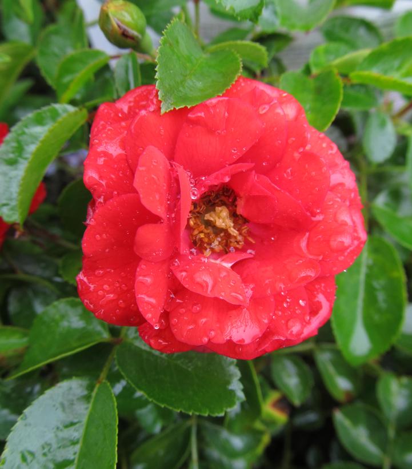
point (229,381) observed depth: 5.9 inches
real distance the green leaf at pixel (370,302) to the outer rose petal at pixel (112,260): 3.4 inches
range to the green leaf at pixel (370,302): 7.5 inches
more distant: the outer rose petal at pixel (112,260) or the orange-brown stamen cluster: the orange-brown stamen cluster
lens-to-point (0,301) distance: 7.8 inches
